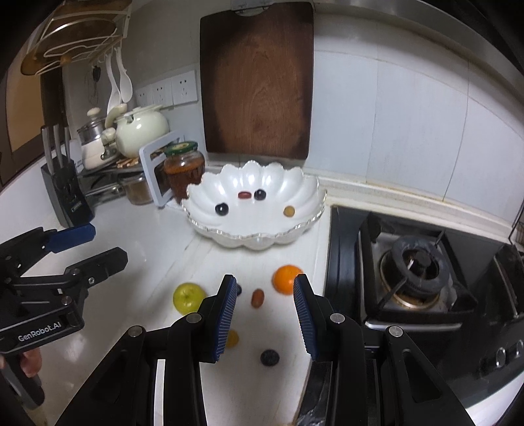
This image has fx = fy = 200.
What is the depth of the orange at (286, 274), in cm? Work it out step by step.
Actual size: about 4.4 cm
Endpoints: (278, 292), (292, 265)
Size in the image = sqrt((292 - 278)^2 + (292 - 265)^2) = 30 px
Depth = focal length * actual size / size in the image = 200 * 4.4 / 30 = 29.3 cm
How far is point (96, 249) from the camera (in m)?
0.357
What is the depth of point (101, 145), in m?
0.414
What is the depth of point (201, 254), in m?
0.354
